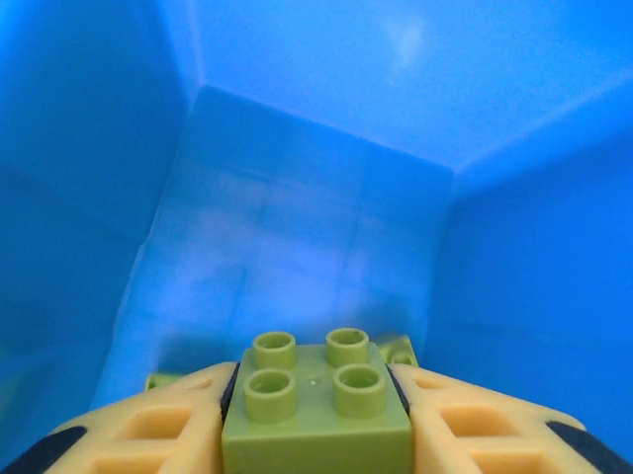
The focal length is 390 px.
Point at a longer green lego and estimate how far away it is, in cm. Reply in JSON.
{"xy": [313, 409], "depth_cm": 6.7}
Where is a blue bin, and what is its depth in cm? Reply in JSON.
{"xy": [227, 172], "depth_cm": 16.5}
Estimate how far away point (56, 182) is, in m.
0.084
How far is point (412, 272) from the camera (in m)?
0.177
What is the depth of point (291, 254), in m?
0.167
